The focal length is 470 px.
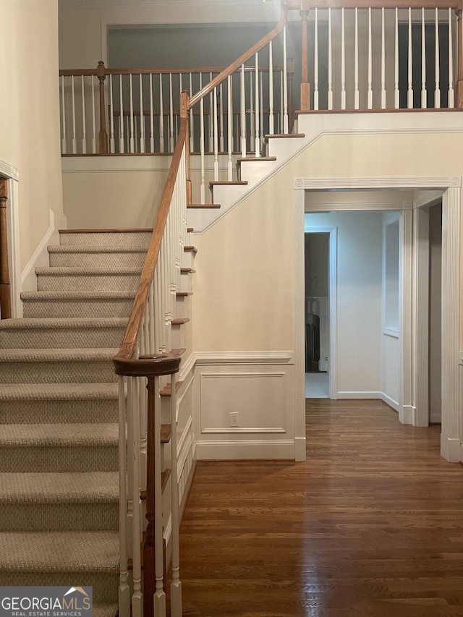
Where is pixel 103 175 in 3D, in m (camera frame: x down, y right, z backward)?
(-1.37, -1.31, -4.84)

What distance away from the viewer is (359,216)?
607 cm

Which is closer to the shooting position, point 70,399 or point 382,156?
point 70,399

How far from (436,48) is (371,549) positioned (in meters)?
3.77

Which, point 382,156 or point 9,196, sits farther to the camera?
point 382,156

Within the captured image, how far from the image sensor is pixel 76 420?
8.29 ft

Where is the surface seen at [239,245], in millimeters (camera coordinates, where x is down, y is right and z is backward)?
(-531, 70, -3963)

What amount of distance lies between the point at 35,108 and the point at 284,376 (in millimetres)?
2850

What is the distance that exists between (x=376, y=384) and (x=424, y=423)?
1197mm

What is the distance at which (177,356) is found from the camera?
5.91 feet

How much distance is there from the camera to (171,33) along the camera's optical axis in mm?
6848

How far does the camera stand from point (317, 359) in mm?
8500

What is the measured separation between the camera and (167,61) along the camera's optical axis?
8.14 m

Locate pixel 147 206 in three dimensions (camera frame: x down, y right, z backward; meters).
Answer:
(-1.06, -0.87, -4.87)

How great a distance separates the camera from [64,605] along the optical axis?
1867 millimetres

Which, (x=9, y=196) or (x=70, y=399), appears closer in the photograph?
(x=70, y=399)

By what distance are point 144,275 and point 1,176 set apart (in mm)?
1521

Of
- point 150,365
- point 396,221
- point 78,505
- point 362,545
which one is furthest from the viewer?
point 396,221

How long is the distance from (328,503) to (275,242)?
2043 millimetres

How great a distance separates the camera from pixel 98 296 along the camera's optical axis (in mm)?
3246

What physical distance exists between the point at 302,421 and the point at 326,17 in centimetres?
443

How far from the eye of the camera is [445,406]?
3971mm

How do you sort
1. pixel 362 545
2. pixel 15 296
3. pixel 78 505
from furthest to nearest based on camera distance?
pixel 15 296 > pixel 362 545 > pixel 78 505
